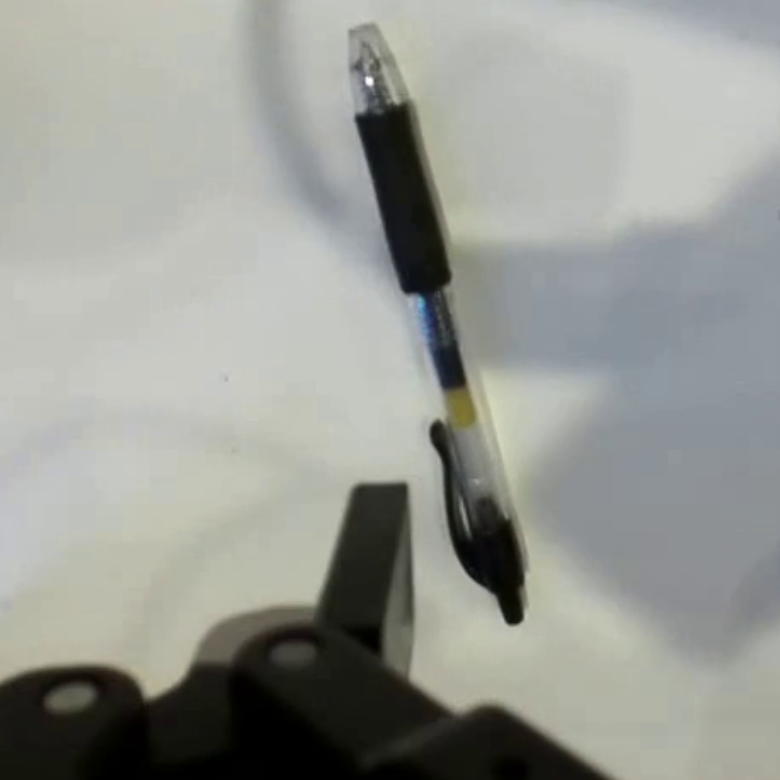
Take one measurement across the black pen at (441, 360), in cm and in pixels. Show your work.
Real span ≈ 14.1 cm
Endpoints: (359, 27), (506, 620)
Span in pixels = √((506 − 359)² + (620 − 27)²) = 611 px
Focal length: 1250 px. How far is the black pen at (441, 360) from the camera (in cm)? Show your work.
Depth = focal length × real span / span in pixels = 1250 × 14.1 / 611 = 28.8 cm
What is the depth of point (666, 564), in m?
0.304
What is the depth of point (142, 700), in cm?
10.9
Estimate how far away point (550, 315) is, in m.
0.276
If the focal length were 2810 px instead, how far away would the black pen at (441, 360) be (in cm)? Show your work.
Depth = focal length × real span / span in pixels = 2810 × 14.1 / 611 = 64.8 cm
